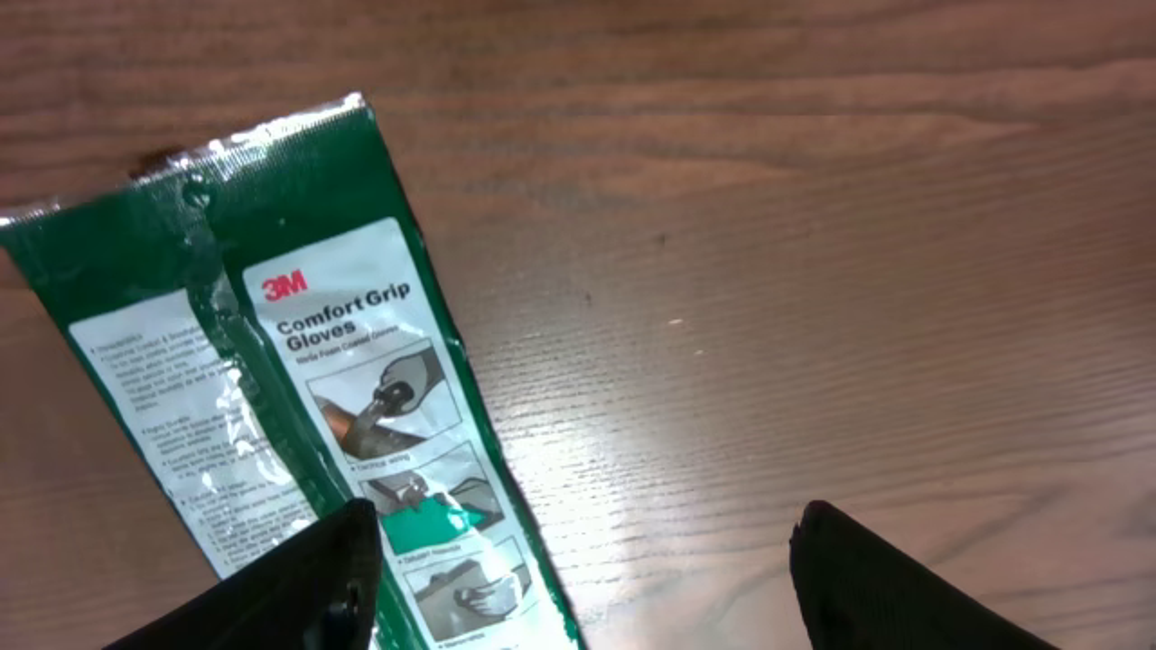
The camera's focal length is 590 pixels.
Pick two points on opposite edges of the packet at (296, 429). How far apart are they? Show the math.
Real span: about 13.4 cm
Edges: (159, 485), (466, 362)
Span in the image = sqrt((466 - 159)^2 + (485 - 362)^2) = 331 px
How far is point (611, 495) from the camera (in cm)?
26.9
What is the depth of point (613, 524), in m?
0.27
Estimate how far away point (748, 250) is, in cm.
24.3
